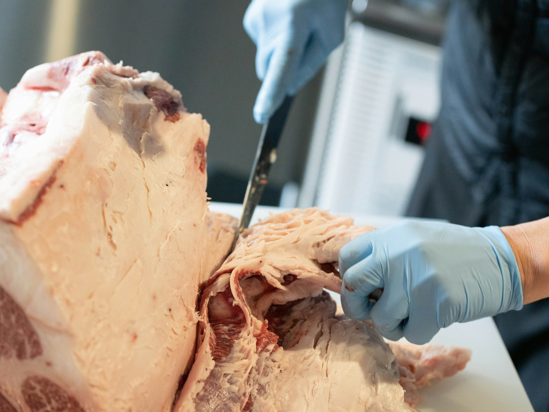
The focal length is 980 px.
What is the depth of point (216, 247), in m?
0.76
